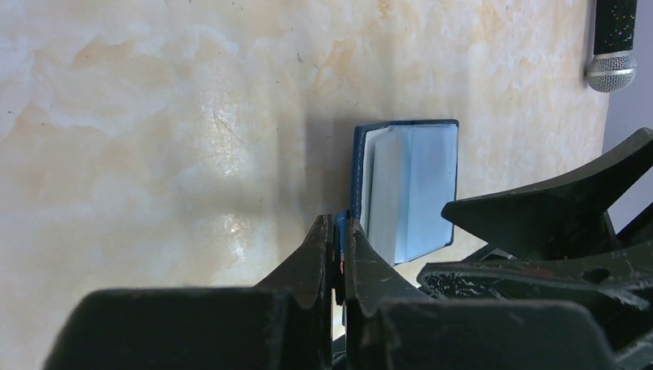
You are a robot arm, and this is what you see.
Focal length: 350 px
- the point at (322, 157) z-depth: 200 millimeters
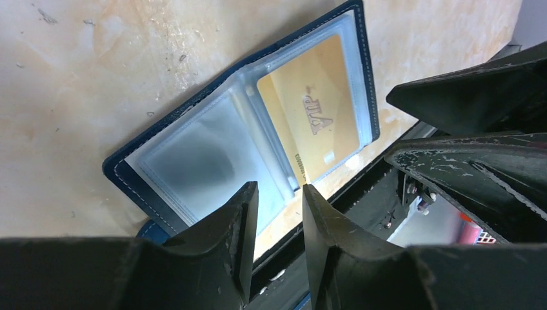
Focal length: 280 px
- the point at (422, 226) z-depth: 472 millimeters
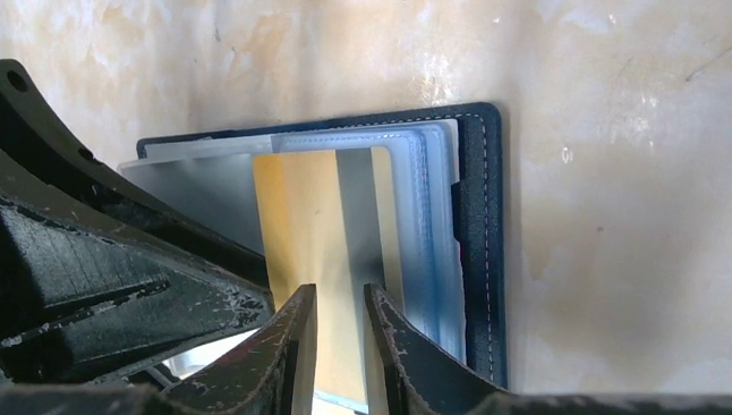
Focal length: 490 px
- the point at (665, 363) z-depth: 113 millimeters
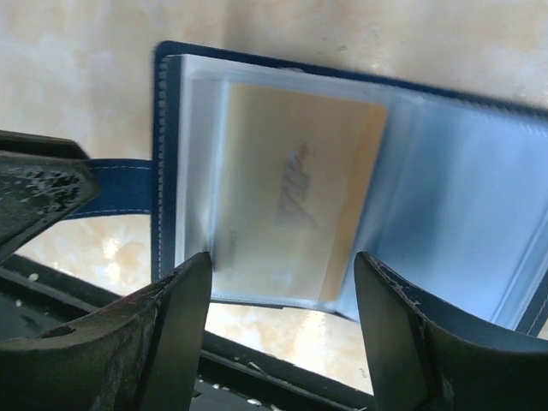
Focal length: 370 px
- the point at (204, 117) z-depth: 134 millimeters
